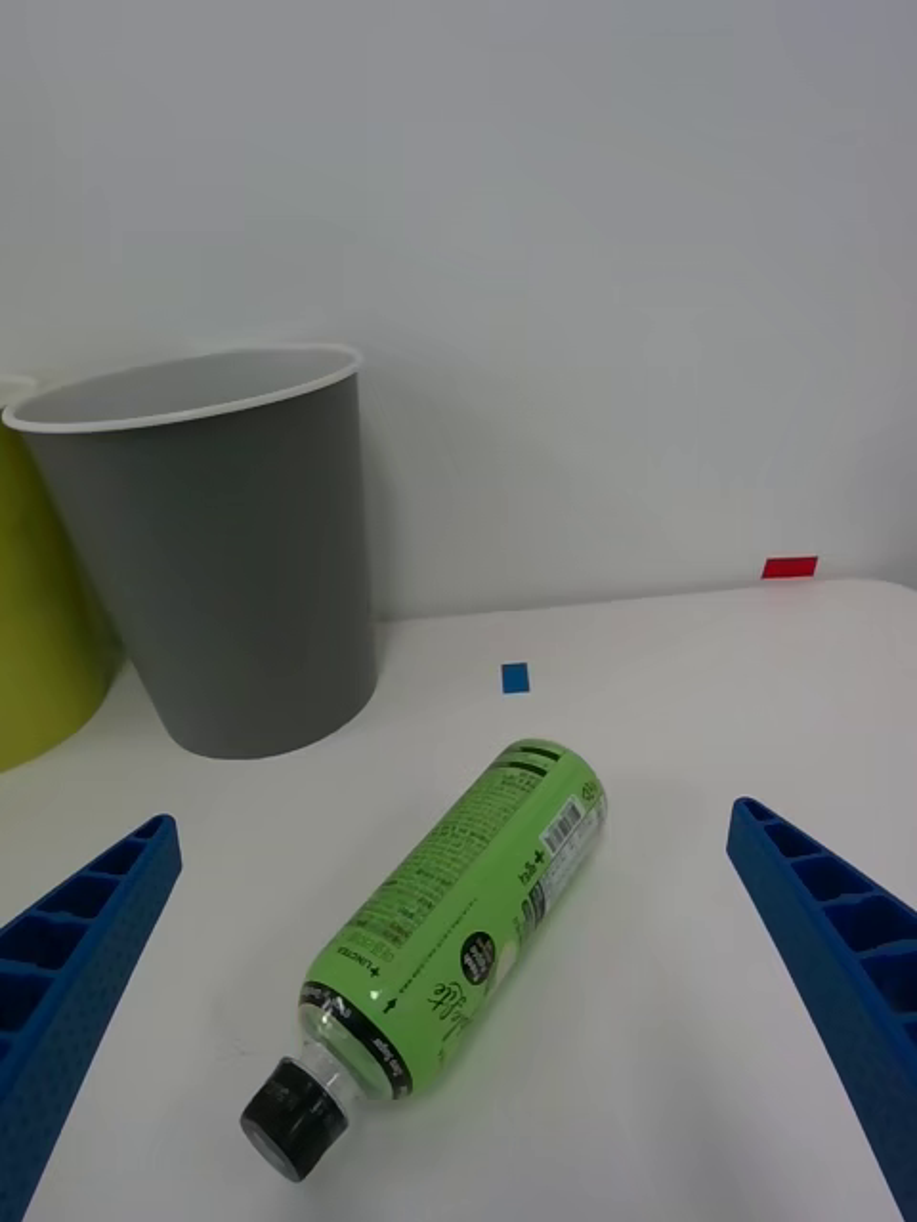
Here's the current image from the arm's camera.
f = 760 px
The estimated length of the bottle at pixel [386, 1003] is 20.5 centimetres.
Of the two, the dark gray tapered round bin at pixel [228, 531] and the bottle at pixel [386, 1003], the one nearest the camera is the bottle.
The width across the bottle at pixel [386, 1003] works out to 6.0 centimetres.
